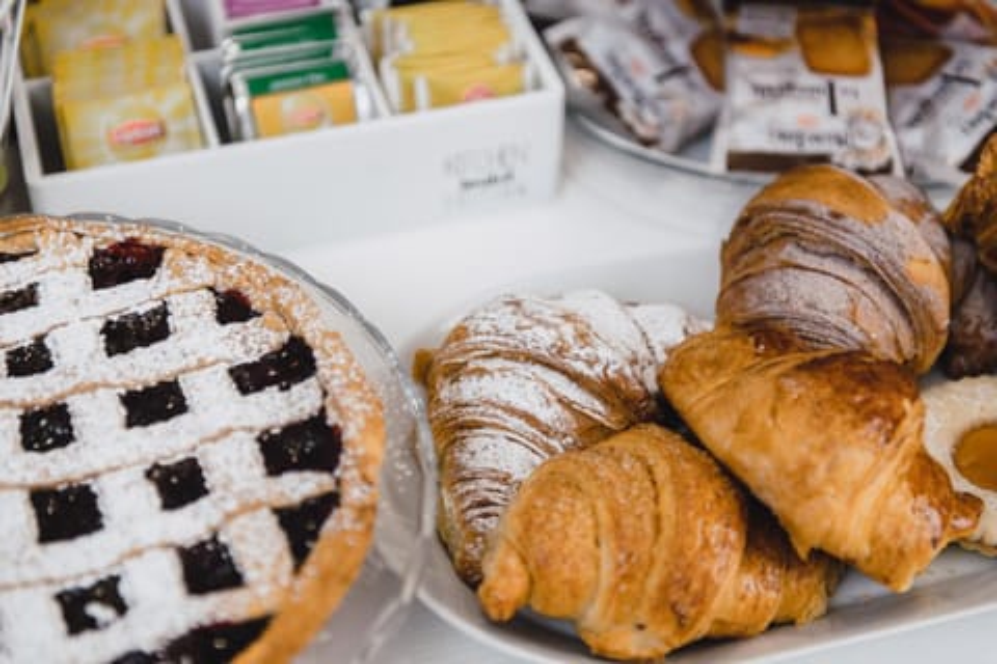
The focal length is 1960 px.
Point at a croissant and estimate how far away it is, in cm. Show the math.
Location: (823, 445)
Edge pixels: (686, 341), (948, 540)
Size in the image = sqrt((948 - 686)^2 + (540 - 341)^2) = 329 px
True size ≈ 11.9 cm
Depth = focal length * true size / size in the image = 1960 * 11.9 / 329 = 70.9 cm
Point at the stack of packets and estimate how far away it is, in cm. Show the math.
Location: (291, 77)
Edge pixels: (223, 79), (360, 73)
Size in the image = sqrt((360 - 223)^2 + (79 - 73)^2) = 137 px
True size ≈ 6.3 cm
Depth = focal length * true size / size in the image = 1960 * 6.3 / 137 = 90.1 cm
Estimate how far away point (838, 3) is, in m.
1.020
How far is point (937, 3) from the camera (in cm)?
99.2
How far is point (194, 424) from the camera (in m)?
0.691
